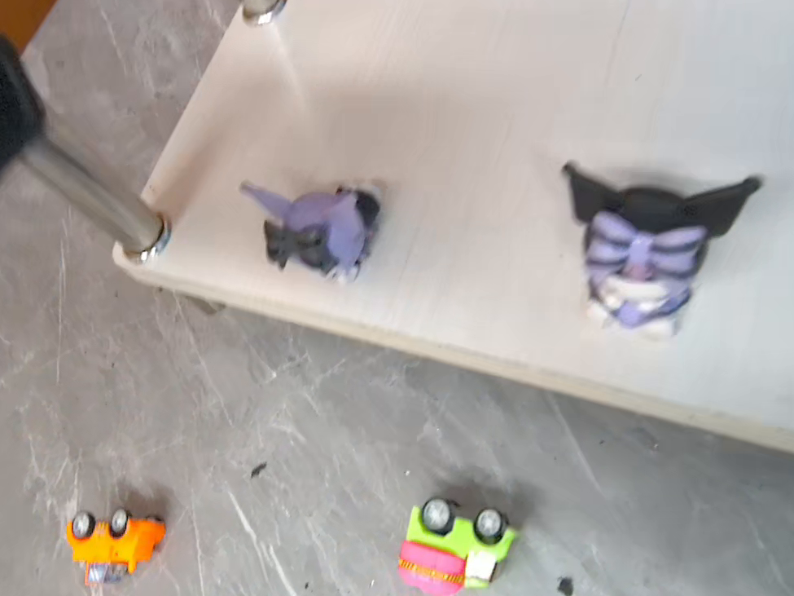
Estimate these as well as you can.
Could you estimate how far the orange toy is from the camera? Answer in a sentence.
I'd say 28.9 centimeters.
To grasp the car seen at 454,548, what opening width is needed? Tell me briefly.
About 4.1 centimeters across.
